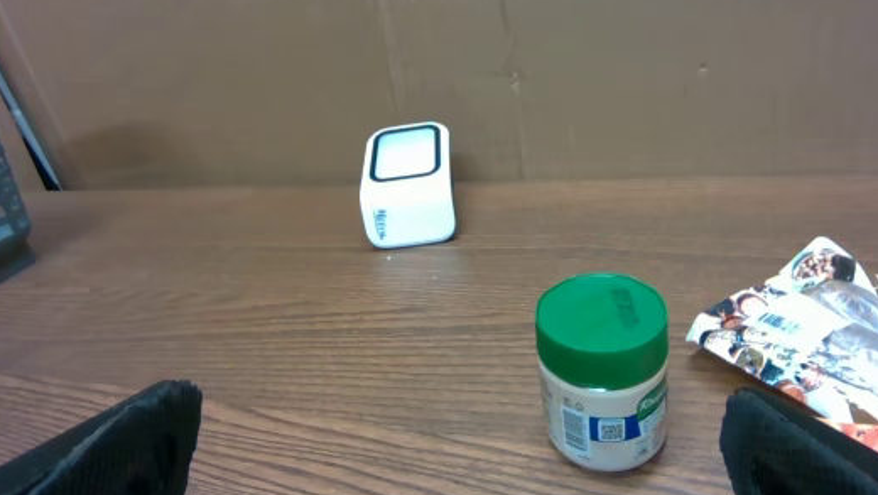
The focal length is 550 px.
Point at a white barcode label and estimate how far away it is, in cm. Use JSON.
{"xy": [574, 423], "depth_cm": 27.3}
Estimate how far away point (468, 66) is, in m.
0.619
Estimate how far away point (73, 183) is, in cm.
95.6
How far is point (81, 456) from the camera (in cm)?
6.8
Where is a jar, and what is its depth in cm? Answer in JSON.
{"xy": [600, 313], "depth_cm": 27.4}
